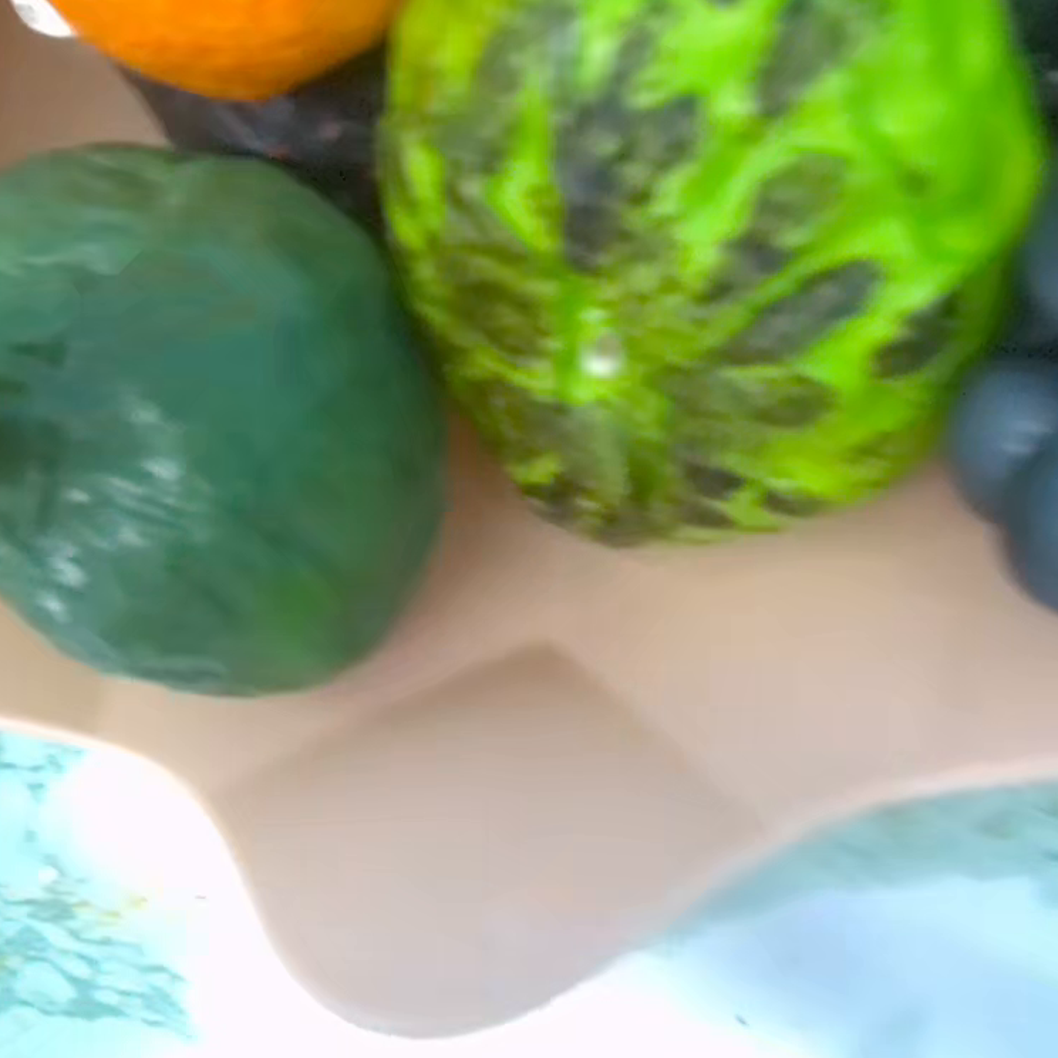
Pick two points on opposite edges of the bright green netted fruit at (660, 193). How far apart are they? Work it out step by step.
True span ≈ 6.5 cm
Endpoints: (380, 193), (1037, 193)
Apparent span = 1037 - 380 = 657 px
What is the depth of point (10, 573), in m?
0.097
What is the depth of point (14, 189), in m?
0.099
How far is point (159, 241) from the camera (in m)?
0.095
